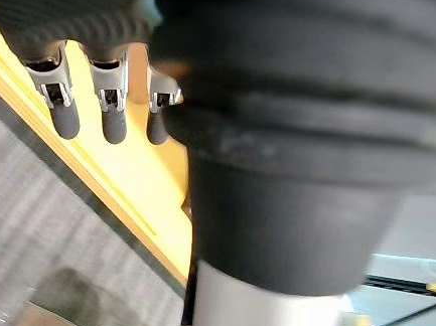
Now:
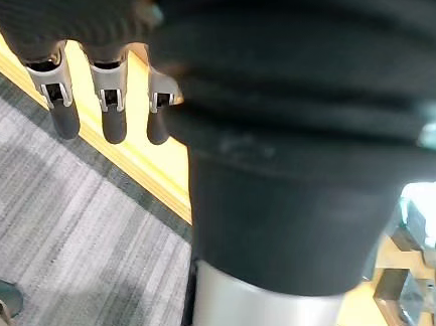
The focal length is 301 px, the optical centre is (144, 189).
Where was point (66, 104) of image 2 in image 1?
on the gripper
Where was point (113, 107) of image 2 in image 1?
on the gripper
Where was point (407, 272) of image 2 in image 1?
hidden
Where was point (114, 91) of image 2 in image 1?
on the gripper
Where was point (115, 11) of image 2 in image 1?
on the gripper
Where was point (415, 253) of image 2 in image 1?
hidden
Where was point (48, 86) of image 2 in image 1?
on the gripper
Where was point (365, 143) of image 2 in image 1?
on the gripper
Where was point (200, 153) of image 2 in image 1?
on the gripper
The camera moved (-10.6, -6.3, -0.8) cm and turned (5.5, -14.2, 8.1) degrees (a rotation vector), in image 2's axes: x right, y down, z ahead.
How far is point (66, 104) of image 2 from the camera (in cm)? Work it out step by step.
In image 1: it moves with the camera, so can't triangulate
Estimated depth: about 14.8 cm
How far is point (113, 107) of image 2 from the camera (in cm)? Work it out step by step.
In image 1: it moves with the camera, so can't triangulate
Estimated depth: about 15.5 cm
